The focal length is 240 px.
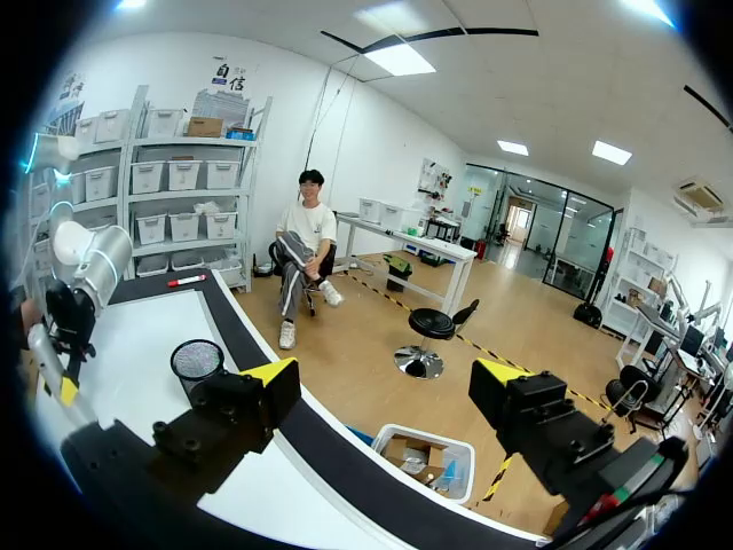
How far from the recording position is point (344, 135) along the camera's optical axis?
2763mm

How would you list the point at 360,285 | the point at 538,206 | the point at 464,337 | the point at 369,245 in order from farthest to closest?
the point at 538,206, the point at 369,245, the point at 360,285, the point at 464,337

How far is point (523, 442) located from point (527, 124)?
4252mm

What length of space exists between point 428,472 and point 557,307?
4.084 m

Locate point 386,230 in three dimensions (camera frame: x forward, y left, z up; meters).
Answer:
(2.257, -0.056, 0.420)

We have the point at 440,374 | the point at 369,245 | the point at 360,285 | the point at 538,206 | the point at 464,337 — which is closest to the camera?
the point at 440,374

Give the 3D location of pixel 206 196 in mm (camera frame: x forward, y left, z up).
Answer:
(1595, 1491, 676)

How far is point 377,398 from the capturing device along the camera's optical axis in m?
1.325

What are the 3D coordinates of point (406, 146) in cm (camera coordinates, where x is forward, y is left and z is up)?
(373.2, -43.8, 222.9)

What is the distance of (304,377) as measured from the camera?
1363 mm

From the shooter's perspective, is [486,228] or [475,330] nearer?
[475,330]

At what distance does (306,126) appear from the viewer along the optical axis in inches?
91.10

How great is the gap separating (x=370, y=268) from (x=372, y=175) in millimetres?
1432

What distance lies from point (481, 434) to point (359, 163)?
132.13 inches

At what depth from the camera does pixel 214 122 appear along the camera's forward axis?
1.313 m

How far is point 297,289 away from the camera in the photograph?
160.1 centimetres

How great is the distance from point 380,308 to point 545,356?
72.35 inches

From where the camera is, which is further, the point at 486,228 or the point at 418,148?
the point at 486,228

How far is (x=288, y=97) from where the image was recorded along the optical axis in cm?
197.5

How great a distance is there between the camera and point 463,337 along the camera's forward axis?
7.082ft

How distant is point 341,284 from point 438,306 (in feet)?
3.727

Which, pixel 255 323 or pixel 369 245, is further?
pixel 369 245

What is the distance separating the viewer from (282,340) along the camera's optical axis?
5.090 feet
